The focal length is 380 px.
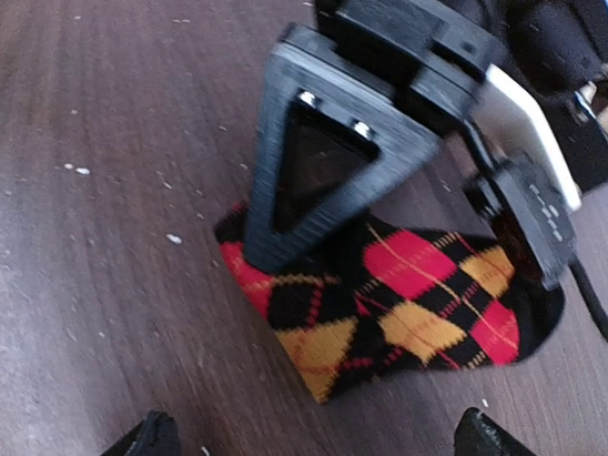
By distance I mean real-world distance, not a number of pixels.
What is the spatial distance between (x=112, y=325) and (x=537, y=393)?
0.244 meters

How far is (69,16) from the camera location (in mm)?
161

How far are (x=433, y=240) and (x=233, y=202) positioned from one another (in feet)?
0.341

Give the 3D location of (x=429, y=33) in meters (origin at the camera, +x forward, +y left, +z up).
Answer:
(0.094, -0.036, 0.056)

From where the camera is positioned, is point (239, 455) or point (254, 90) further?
point (254, 90)

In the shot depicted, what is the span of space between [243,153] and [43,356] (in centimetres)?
12.3

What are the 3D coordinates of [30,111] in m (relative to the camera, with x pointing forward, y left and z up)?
(0.137, 0.127, 0.054)

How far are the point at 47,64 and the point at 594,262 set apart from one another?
17.36 inches

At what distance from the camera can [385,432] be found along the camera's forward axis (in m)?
0.150

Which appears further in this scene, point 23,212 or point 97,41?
point 97,41

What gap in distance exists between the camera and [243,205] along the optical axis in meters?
0.160

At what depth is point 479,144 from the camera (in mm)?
137

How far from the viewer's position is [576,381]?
0.708 feet

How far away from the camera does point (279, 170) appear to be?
0.129 m

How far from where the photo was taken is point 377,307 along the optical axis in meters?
0.167

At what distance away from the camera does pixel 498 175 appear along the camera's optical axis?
125 millimetres

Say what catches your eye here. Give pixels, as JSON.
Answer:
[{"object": "black cable", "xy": [604, 314]}]

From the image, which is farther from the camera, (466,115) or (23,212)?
(23,212)
